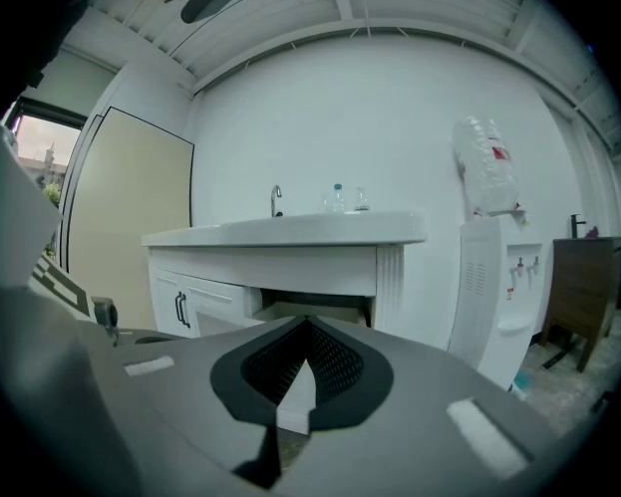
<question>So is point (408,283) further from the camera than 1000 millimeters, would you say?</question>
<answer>No.</answer>
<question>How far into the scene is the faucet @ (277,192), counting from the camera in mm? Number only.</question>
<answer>754</answer>
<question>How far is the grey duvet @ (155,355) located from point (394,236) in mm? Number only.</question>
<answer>No grey duvet in view.</answer>
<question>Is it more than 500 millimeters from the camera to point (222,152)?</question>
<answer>Yes.</answer>
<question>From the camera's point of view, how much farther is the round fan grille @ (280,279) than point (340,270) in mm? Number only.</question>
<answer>Not visible.</answer>
